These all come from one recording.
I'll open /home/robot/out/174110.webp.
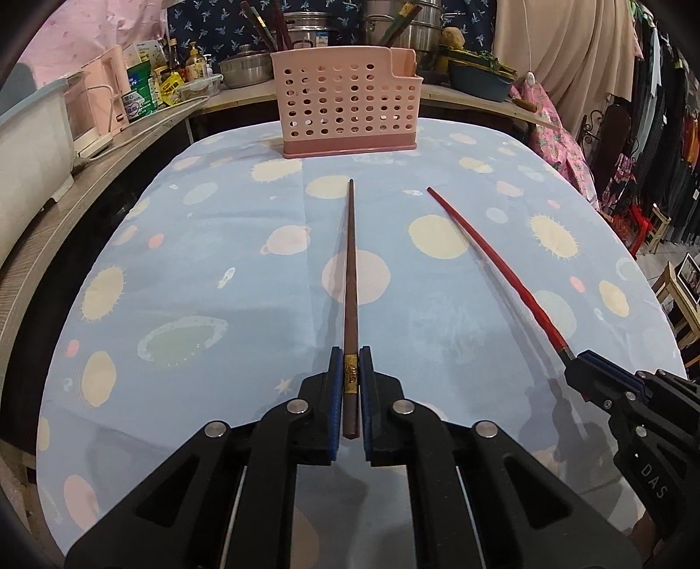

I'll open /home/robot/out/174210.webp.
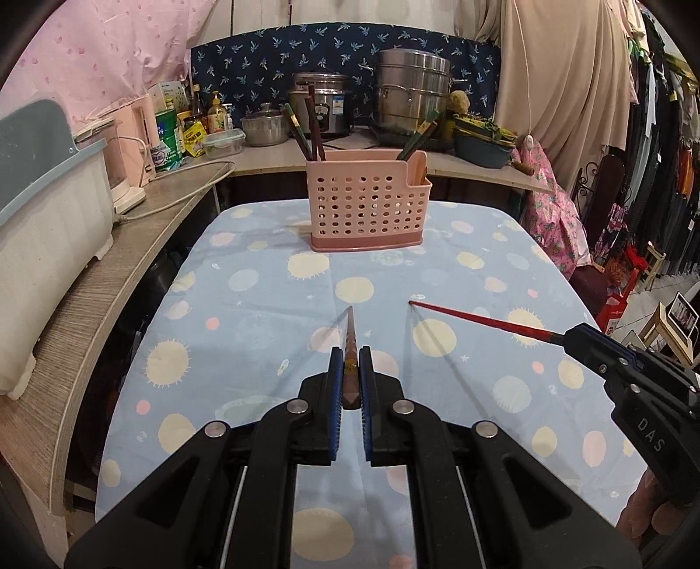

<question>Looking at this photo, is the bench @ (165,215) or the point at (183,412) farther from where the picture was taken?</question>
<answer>the bench @ (165,215)</answer>
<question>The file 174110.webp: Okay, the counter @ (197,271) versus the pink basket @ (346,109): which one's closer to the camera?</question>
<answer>the counter</answer>
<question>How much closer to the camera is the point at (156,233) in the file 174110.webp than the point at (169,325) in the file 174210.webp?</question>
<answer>6.7 cm</answer>
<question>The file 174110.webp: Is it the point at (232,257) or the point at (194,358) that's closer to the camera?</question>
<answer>the point at (194,358)</answer>
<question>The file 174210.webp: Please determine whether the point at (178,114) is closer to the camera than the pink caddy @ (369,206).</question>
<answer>nope</answer>
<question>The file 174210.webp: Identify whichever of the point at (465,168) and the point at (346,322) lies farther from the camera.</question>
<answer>the point at (465,168)</answer>
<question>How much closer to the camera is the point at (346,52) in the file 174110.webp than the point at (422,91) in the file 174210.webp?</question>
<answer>47.0 cm</answer>
